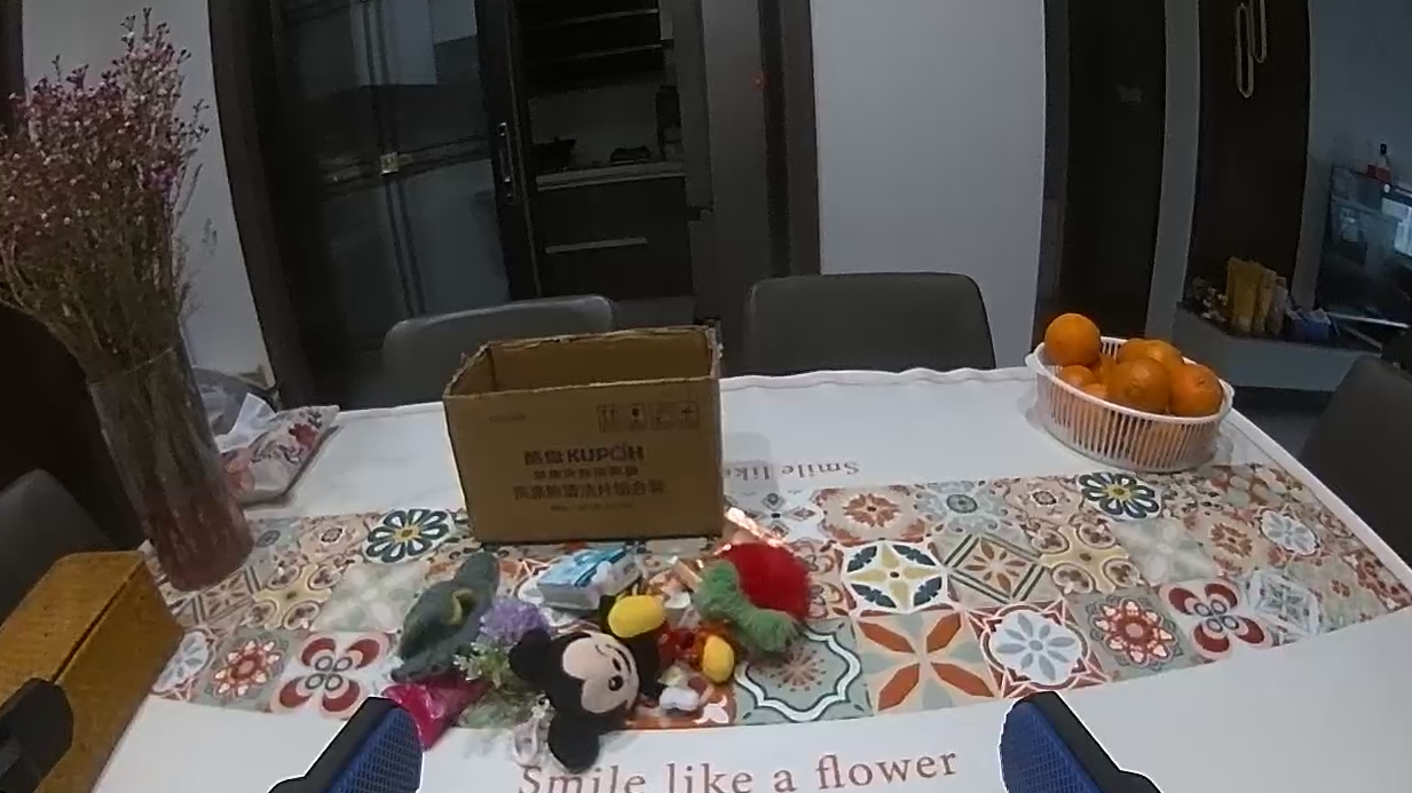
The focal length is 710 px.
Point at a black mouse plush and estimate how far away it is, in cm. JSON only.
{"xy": [592, 671], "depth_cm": 42.8}
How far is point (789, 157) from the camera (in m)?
1.522
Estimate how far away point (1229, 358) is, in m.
2.093
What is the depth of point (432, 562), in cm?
62.4
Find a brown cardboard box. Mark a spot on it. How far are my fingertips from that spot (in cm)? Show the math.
Where the fingertips would meet: at (713, 691), depth: about 12.9 cm
Brown cardboard box: at (598, 434), depth: about 57.5 cm
Forward = object depth - fingertip depth = 57.5 - 12.9 = 44.6 cm
Right of the fingertips: about -9.1 cm
Down from the fingertips: about -8.8 cm
Total distance = sqrt(forward^2 + right^2 + down^2) = sqrt(44.6^2 + (-9.1)^2 + (-8.8)^2) = 46.4 cm
